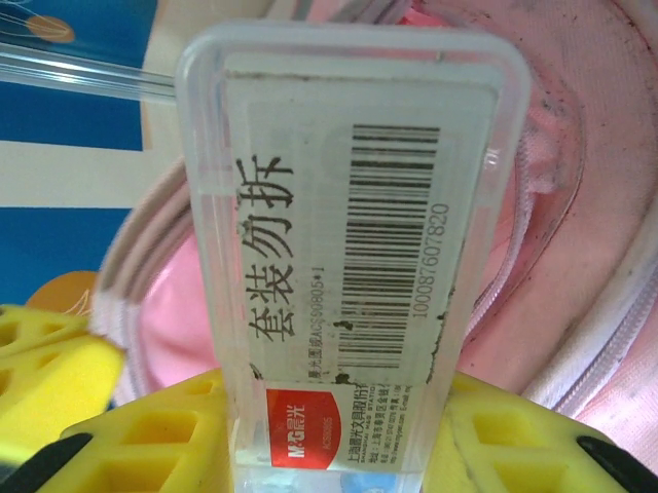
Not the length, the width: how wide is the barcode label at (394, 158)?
1.2cm.

